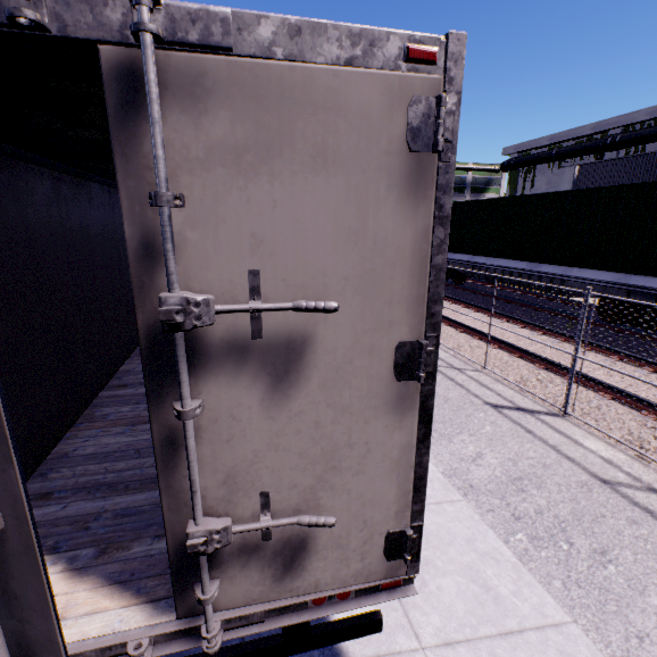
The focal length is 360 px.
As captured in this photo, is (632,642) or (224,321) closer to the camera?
(224,321)

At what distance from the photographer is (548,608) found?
2975mm

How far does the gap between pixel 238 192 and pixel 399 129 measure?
0.71 meters

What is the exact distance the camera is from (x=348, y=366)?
173 cm

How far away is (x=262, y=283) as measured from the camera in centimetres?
154

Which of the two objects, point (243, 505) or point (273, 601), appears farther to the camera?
point (273, 601)

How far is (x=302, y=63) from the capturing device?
136 centimetres

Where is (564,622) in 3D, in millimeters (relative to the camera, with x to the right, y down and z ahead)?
(1841, 2293, 2876)

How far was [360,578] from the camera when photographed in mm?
2099

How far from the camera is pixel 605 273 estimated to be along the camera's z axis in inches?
417

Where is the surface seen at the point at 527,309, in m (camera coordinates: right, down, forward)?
(7.27, -0.69, 13.27)

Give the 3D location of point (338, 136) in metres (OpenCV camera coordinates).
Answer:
(0.04, -0.77, 1.45)

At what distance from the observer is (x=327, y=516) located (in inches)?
71.9

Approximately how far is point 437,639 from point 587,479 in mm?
3206

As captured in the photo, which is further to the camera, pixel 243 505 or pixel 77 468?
pixel 77 468

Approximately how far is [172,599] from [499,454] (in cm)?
489

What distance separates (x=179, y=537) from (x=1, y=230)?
2.68 m

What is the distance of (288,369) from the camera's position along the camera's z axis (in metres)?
1.67

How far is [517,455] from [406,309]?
4795 millimetres

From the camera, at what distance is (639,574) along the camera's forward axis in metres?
3.61

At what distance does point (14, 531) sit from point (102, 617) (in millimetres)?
1395

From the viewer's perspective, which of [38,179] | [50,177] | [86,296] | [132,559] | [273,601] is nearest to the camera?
[273,601]

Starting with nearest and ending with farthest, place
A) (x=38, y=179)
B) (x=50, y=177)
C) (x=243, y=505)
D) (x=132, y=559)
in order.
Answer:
(x=243, y=505), (x=132, y=559), (x=38, y=179), (x=50, y=177)
